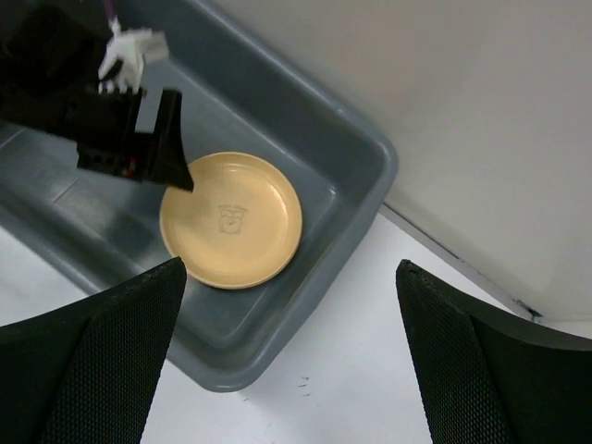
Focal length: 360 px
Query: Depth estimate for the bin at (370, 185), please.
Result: 487 mm
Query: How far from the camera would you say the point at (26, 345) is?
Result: 65 mm
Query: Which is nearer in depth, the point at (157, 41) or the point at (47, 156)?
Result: the point at (157, 41)
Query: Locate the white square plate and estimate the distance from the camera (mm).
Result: no white square plate in view
